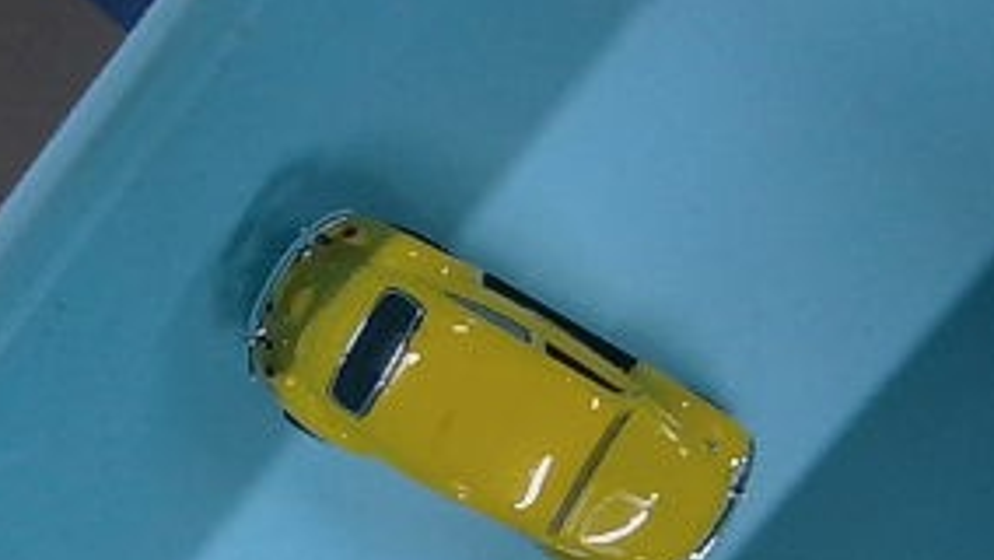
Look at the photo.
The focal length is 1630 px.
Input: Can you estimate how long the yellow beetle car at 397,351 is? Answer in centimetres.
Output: 10.6 centimetres.
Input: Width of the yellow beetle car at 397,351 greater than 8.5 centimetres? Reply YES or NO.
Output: NO.
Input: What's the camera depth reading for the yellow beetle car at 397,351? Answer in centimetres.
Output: 31.5 centimetres.
